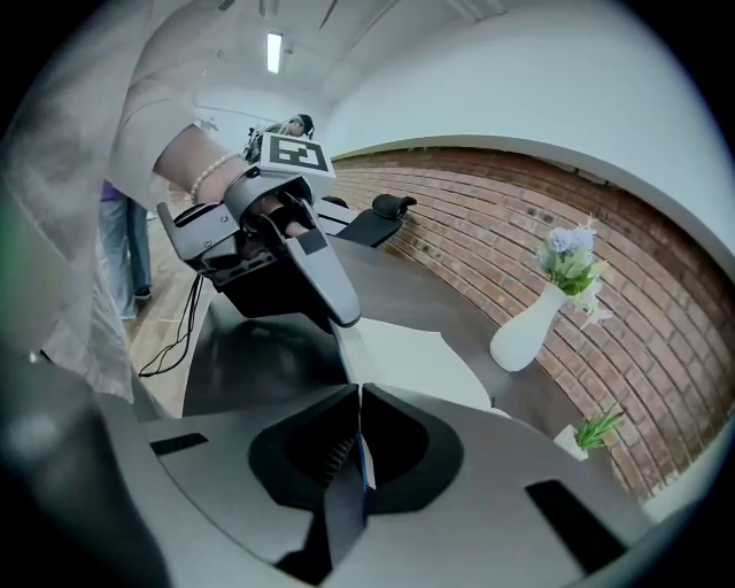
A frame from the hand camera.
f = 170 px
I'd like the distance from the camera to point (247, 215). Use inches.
4.3 inches
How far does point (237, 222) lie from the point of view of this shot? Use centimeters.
10.5 centimeters
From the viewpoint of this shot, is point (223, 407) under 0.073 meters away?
no
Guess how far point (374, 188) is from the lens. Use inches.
54.7 inches
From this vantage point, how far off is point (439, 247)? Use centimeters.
84.1 centimeters
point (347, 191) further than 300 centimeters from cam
no
